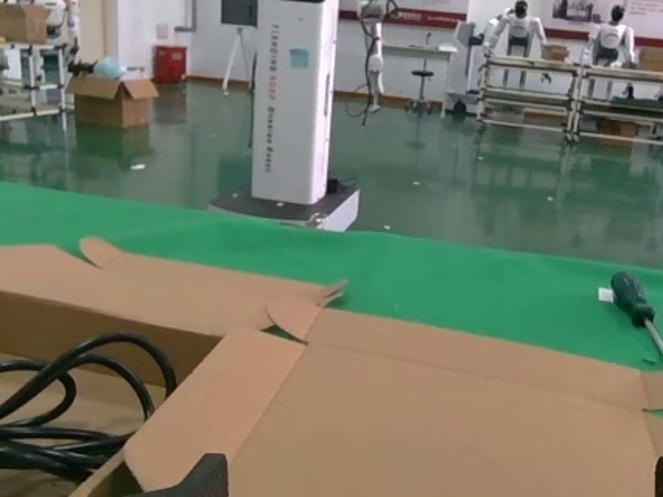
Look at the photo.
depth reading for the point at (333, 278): 0.70m
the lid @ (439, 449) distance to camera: 0.37m
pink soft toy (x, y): not in frame
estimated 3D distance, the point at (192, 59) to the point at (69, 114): 2.19m
